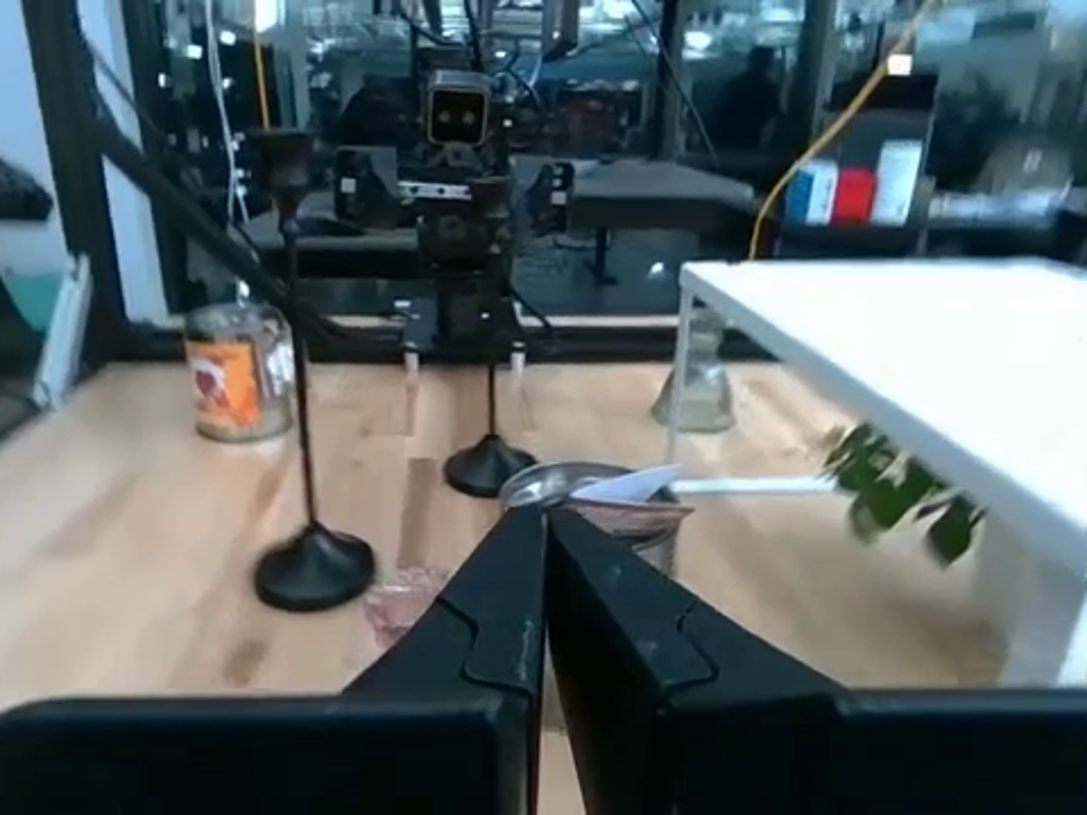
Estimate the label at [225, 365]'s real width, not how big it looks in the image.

About 49mm.

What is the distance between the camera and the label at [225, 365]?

The depth is 558mm.

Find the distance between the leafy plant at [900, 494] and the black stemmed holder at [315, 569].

Around 298mm.

